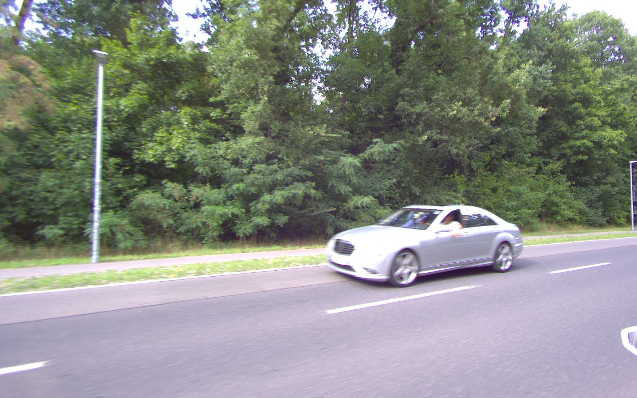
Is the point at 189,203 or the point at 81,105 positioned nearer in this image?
the point at 81,105

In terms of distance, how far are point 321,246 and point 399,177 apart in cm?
713

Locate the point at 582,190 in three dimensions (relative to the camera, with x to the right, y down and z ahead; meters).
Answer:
(21.92, -0.84, 27.42)

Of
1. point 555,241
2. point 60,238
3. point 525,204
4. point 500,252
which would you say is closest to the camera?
point 500,252

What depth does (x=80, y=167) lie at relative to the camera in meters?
10.2

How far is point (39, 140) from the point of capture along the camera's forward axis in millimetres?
11084

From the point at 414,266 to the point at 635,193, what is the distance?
3697 centimetres

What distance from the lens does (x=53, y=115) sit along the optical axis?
12256 millimetres

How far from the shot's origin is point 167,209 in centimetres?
1282

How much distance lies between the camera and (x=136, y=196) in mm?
12373

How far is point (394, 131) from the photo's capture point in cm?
1857

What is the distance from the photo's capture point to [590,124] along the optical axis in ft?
85.9

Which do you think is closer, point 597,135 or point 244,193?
point 244,193

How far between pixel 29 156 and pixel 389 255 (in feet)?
42.0

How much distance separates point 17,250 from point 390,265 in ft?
36.0

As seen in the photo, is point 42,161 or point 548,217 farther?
point 548,217

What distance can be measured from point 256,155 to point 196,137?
8.83 ft

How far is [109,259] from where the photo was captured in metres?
8.81

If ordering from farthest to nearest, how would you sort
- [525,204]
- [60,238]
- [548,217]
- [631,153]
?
[631,153] → [548,217] → [525,204] → [60,238]

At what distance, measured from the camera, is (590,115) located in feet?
86.1

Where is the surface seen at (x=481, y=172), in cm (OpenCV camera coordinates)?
(1048, -183, 2125)

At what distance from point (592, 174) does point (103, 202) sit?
34561 millimetres

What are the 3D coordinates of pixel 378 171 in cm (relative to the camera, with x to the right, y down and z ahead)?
(302, -154, 1732)
